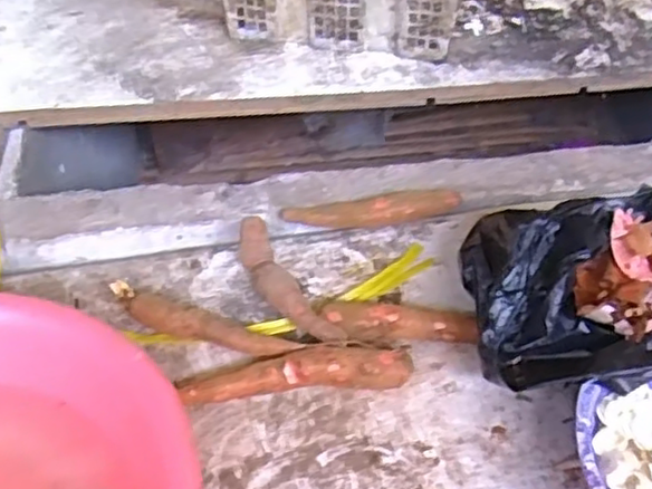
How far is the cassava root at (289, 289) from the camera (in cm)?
75.7
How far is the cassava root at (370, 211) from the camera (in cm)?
83.8
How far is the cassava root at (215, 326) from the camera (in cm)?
72.4
